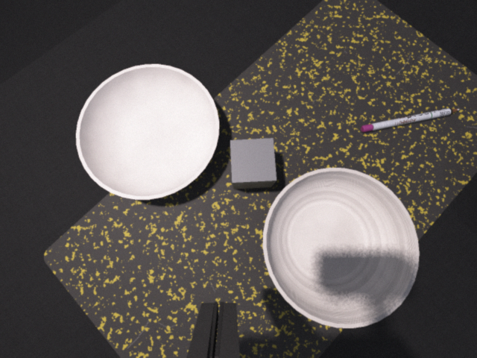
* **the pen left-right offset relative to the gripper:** right 19cm
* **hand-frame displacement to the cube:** right 2cm, then up 6cm, then forward 10cm
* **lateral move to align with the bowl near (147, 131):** left 8cm
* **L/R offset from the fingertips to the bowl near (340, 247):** right 11cm
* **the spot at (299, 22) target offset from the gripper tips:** right 8cm, then up 20cm, then forward 21cm
